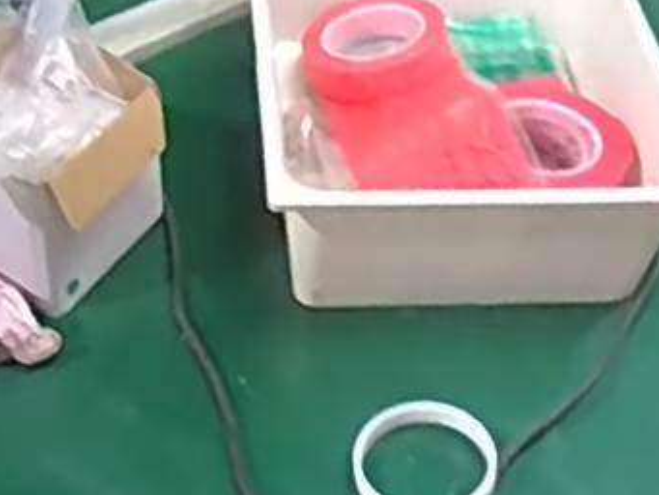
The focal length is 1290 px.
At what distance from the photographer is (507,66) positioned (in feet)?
3.392

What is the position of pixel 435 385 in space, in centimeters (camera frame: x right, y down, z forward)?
(6.7, 8.8, 82.5)

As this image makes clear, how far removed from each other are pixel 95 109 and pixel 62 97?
3.2cm

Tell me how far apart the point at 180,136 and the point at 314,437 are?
12.16 inches

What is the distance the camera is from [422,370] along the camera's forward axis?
32.84 inches

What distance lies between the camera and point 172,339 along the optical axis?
0.833 metres

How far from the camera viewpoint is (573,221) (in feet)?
2.663

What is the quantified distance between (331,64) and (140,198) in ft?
0.744

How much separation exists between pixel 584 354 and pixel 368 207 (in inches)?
6.99

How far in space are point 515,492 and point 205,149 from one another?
0.390m

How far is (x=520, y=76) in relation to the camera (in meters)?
1.029

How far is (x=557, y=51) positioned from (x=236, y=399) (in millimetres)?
423

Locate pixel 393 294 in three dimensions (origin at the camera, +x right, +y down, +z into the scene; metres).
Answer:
(0.041, 0.031, 0.854)

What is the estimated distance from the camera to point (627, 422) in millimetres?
812

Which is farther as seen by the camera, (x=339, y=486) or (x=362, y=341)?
(x=362, y=341)

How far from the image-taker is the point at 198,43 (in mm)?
1064

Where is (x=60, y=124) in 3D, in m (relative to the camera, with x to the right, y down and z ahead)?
(-0.166, -0.076, 0.791)

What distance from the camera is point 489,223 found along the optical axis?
81.2 cm

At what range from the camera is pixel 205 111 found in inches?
40.50
